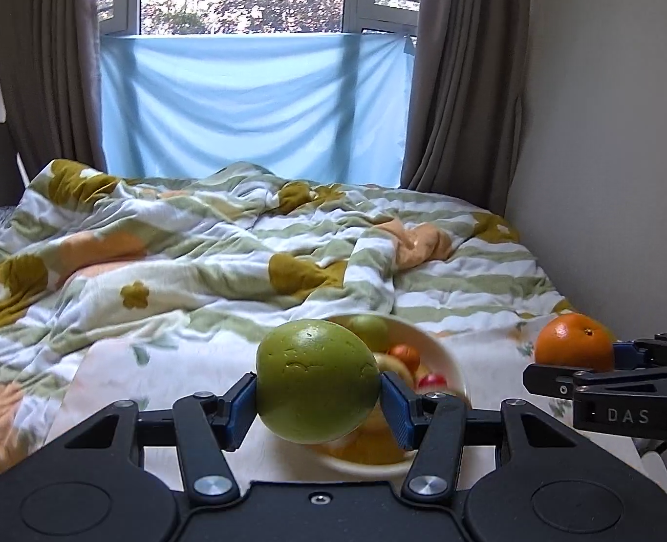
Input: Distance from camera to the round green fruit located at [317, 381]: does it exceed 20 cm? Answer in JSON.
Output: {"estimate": false}
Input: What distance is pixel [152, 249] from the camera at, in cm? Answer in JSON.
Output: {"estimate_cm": 82.3}
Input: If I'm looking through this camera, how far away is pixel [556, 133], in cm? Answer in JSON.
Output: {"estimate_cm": 99.1}
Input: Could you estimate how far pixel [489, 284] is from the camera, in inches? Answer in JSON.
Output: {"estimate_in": 33.3}
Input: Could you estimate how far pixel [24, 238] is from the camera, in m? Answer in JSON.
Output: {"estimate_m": 0.743}
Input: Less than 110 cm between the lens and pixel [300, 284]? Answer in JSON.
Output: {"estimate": true}
